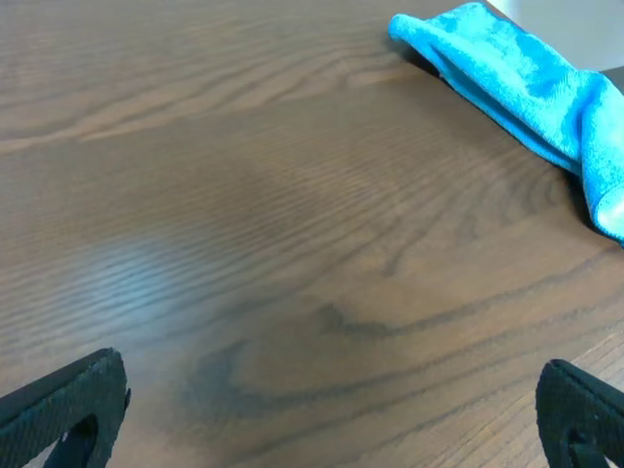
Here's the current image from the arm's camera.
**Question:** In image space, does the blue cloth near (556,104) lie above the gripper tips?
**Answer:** yes

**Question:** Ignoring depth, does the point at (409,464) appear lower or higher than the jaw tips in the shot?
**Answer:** lower

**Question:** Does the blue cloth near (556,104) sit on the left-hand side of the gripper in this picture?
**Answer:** no

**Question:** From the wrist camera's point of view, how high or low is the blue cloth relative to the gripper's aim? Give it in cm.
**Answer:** up 2.1

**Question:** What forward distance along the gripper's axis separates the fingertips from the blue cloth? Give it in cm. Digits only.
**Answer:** 31.2

